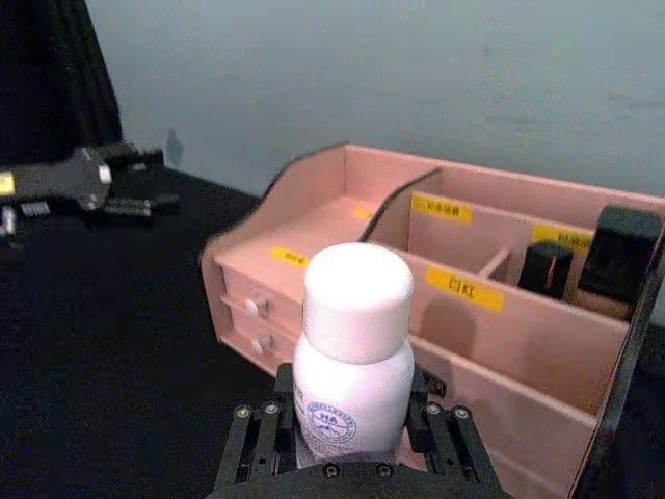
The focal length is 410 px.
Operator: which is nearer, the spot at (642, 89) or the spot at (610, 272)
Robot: The spot at (610, 272)
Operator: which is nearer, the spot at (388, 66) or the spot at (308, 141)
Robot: The spot at (388, 66)
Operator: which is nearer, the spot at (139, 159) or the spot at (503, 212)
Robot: The spot at (503, 212)
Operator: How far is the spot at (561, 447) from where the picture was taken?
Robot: Roughly 0.184 m
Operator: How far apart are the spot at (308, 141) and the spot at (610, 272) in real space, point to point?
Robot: Roughly 0.431 m
